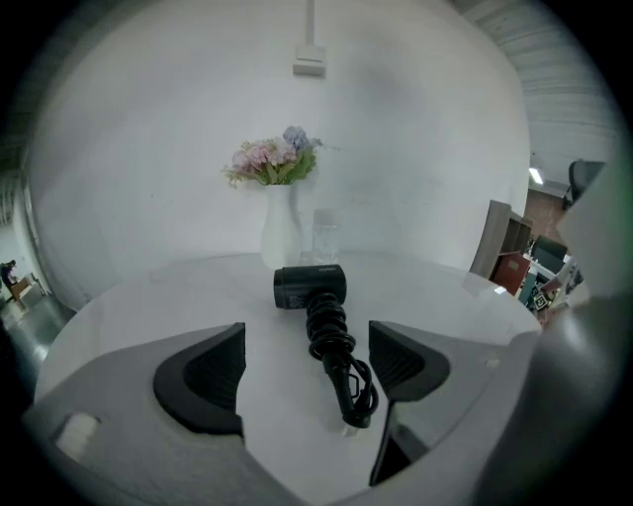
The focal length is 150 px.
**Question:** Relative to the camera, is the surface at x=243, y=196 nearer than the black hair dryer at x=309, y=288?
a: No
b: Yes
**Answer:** a

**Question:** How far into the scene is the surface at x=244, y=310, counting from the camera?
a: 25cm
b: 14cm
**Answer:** a

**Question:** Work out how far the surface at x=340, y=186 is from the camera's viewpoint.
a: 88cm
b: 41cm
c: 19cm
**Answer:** b

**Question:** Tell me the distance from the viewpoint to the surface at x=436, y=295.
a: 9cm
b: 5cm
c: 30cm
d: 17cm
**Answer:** c

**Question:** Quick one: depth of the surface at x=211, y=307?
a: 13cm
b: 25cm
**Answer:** b

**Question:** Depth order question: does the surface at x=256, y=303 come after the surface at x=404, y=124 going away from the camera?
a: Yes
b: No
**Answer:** b

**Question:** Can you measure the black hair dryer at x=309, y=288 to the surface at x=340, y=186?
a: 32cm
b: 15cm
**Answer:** a

